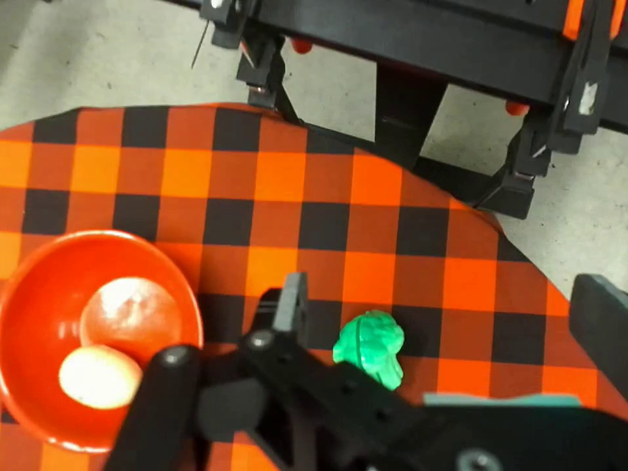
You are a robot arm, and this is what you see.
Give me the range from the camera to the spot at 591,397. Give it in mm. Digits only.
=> 362
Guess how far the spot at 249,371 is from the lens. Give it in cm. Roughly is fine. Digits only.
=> 11
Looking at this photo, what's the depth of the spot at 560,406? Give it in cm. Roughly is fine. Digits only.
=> 9
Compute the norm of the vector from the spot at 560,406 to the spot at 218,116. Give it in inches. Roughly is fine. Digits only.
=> 15
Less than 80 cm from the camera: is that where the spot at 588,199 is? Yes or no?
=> no
